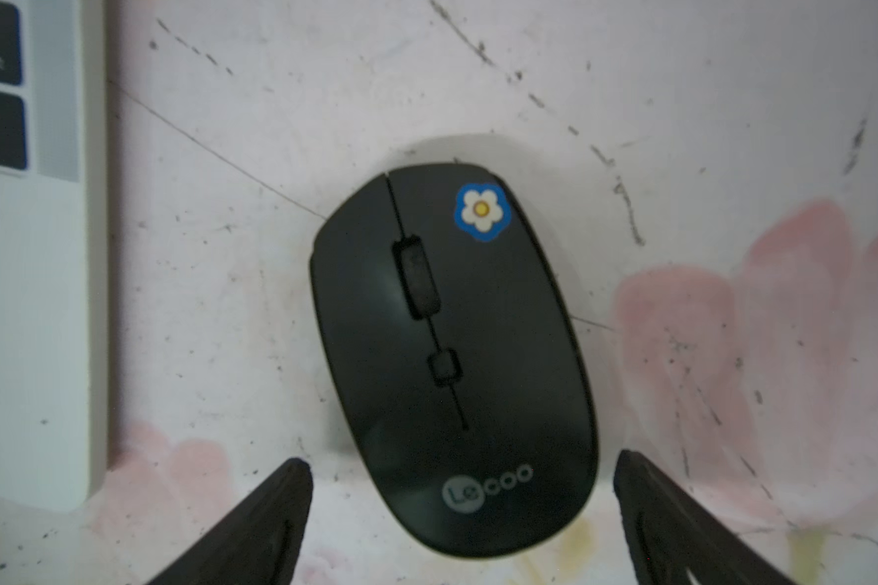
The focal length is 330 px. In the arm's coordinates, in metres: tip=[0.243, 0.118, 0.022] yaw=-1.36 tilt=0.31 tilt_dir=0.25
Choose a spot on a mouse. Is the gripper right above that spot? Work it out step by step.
Mouse: at (451, 353)
Spot straight below the gripper: (462, 473)
Error right in the image ≈ -0.003 m
Error up in the image ≈ 0.038 m
Image right, in the arm's axes = (cos(yaw), sin(yaw)) = (cos(-1.36), sin(-1.36)) = (0.209, -0.978)
Image up, in the arm's axes = (-sin(yaw), cos(yaw)) = (0.978, 0.209)
Move = error right × image right + error up × image up = -0.003 × (0.209, -0.978) + 0.038 × (0.978, 0.209) = (0.037, 0.011) m
Goal = tip + move = (0.243, 0.118) + (0.037, 0.011) = (0.280, 0.129) m
Length of the move = √(0.037² + 0.011²) = 0.039 m
Lined up (within 0.02 m)? 0.039 ≥ 0.02, so no
